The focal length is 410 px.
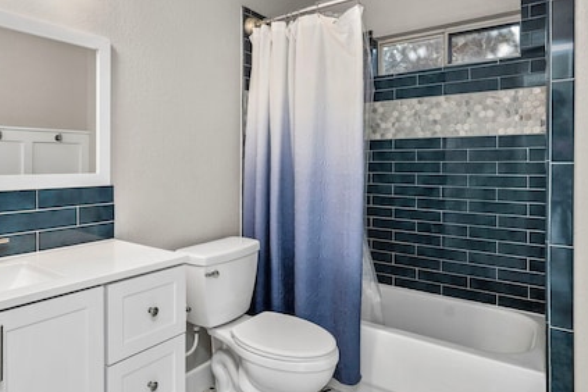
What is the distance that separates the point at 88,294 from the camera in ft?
4.03

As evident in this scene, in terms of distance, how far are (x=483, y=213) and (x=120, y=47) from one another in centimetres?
223

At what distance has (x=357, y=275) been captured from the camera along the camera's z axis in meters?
2.09

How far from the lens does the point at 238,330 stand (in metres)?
1.91

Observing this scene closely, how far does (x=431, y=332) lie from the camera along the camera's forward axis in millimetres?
2657

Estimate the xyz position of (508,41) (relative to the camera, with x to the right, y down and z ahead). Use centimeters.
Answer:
(128, -93, 249)

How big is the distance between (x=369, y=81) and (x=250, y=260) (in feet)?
3.55

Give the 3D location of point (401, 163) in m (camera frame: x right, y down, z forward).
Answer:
(0.73, -0.23, 2.86)

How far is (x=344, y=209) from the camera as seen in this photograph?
2075 millimetres

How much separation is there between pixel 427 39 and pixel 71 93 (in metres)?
2.23

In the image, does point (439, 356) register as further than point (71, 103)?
Yes

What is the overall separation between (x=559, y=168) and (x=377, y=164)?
1.47 meters

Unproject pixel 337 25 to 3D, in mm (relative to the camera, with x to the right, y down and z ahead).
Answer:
(216, -866, 2062)

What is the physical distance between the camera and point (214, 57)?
2.24m

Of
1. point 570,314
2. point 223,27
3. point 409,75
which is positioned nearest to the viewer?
point 570,314

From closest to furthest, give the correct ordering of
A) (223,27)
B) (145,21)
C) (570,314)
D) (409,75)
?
(570,314)
(145,21)
(223,27)
(409,75)

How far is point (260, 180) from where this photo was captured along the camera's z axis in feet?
7.69

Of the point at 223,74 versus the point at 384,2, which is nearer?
the point at 223,74

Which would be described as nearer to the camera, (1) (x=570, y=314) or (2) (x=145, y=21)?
(1) (x=570, y=314)

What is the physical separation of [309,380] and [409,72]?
6.68 feet

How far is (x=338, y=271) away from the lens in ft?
6.99

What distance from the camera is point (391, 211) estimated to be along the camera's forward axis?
2.93 metres

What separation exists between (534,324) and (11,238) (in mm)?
2499
